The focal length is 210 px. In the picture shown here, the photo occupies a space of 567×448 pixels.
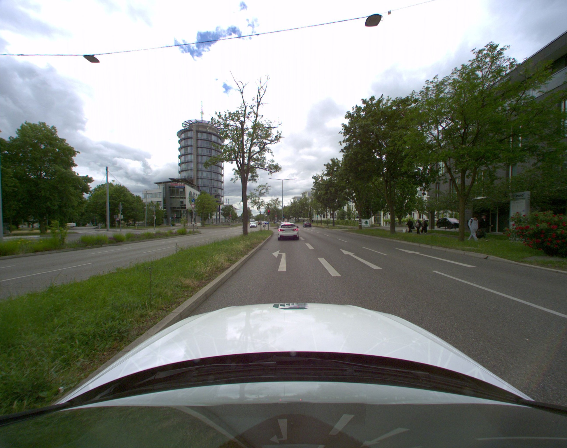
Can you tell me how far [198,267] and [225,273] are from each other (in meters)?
0.80

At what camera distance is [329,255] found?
31.0ft

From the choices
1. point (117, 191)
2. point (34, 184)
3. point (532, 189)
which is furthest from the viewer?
point (117, 191)

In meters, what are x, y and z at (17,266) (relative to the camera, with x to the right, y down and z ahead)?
(-10.93, 1.74, 8.60)

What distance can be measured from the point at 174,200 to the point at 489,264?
83.0 meters

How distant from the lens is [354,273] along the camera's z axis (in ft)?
20.1

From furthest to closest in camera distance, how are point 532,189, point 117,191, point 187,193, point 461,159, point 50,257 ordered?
point 187,193 → point 117,191 → point 532,189 → point 50,257 → point 461,159

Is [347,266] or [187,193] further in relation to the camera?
[187,193]

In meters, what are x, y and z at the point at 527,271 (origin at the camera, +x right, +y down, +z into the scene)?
(6.67, 1.34, 5.90)

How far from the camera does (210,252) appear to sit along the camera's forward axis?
28.8 ft

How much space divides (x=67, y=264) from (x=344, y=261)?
11.1 m

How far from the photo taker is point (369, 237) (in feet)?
62.1

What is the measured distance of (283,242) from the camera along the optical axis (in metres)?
16.1

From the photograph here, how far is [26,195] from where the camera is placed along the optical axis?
82.4ft

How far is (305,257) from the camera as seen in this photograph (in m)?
8.94

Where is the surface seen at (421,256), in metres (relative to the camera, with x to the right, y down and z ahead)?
(5.42, 1.35, 8.59)

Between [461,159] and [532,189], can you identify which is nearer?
[461,159]

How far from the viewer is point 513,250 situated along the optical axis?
26.3 feet

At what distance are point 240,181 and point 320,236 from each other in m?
9.16

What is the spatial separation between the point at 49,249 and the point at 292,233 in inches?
615

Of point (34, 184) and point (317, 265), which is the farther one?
point (34, 184)

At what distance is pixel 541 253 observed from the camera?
748 cm

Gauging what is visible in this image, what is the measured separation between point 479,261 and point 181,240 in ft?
69.3
